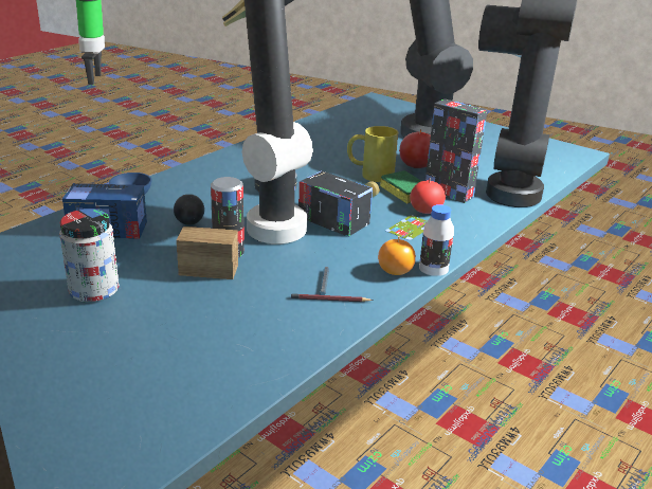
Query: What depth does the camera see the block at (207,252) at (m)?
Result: 1.14 m, roughly.
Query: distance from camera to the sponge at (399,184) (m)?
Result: I'd say 1.45 m.
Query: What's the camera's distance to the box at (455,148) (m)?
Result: Roughly 1.41 m from the viewpoint.
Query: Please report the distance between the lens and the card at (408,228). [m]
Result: Approximately 1.34 m.
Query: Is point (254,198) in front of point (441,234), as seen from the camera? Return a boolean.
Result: false
